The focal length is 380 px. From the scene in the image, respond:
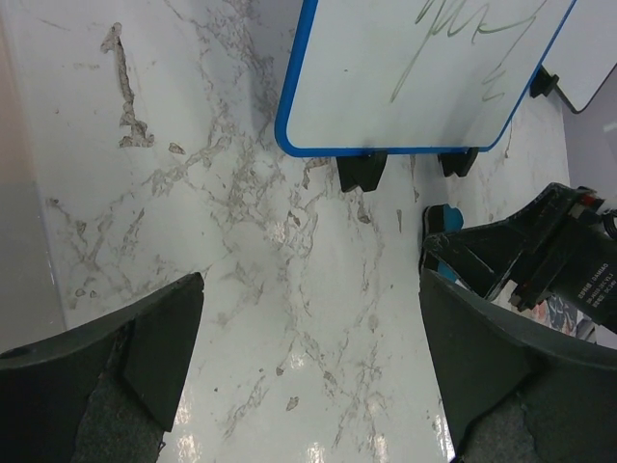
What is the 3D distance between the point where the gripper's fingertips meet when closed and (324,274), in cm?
12.7

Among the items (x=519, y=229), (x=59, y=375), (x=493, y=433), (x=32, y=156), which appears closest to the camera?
(x=59, y=375)

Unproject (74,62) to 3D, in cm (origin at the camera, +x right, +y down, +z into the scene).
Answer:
(-11.3, -8.1, 17.6)

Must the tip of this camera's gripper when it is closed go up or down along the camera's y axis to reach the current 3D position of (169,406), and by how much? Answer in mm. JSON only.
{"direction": "down", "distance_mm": 35}

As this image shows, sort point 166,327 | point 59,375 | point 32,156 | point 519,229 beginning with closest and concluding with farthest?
point 59,375, point 166,327, point 32,156, point 519,229

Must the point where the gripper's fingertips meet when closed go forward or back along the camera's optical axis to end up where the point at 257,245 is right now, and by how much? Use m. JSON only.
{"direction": "forward", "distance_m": 0.089}

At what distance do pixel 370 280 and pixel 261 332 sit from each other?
109 mm

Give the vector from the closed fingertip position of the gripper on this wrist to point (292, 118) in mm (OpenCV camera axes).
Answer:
(-10, -83, 62)

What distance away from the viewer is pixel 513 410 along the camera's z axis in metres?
0.08

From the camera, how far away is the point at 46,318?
0.16 m

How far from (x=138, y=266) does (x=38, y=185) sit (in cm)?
5.6

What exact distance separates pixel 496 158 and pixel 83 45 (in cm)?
46.3

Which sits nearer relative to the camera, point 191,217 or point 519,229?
point 191,217

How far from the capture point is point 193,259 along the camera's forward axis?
0.21m

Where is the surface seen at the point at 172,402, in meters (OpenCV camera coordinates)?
(-0.044, 0.053, 0.117)

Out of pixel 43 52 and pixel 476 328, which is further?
pixel 43 52

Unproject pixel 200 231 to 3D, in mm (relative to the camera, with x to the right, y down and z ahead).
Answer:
(-64, -1, 214)

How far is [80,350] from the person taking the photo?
0.239ft

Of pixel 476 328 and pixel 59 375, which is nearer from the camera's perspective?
pixel 59 375

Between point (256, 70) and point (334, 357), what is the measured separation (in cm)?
20.6

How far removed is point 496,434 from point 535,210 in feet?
0.74

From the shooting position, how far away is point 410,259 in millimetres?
346

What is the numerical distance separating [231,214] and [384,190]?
0.493 ft

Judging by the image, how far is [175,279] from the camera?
0.20m

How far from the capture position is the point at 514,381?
78 mm

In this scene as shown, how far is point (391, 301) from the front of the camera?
1.064 ft

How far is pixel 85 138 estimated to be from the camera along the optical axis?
17.8 cm
